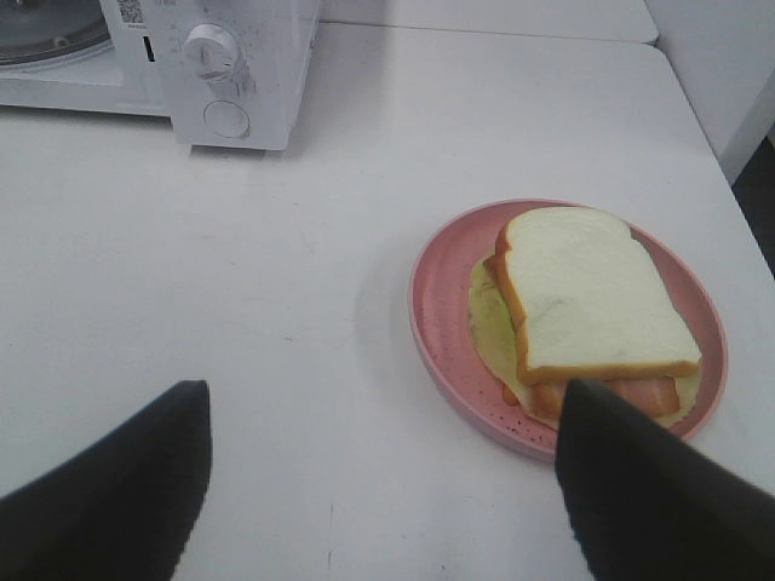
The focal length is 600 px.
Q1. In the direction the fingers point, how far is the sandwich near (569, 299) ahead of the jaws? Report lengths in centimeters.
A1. 25.1 centimeters

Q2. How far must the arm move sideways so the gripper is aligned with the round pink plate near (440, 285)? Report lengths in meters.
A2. right by 0.045 meters

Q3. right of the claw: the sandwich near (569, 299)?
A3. yes

